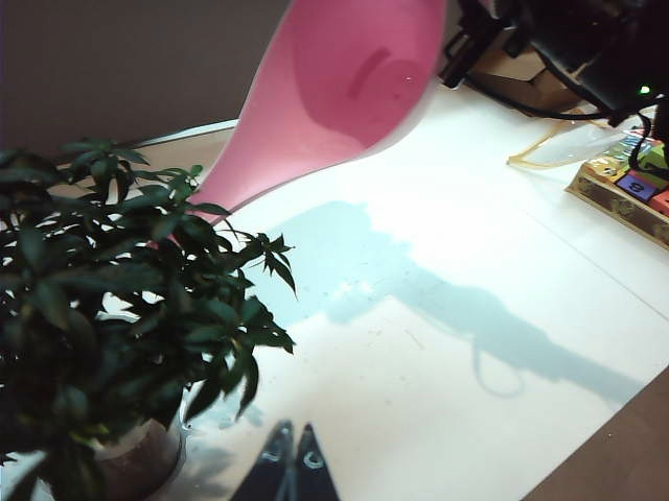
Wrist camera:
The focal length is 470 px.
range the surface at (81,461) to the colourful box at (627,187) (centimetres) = 85.9
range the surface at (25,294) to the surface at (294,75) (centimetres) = 26.0
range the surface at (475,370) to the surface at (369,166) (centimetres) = 40.7
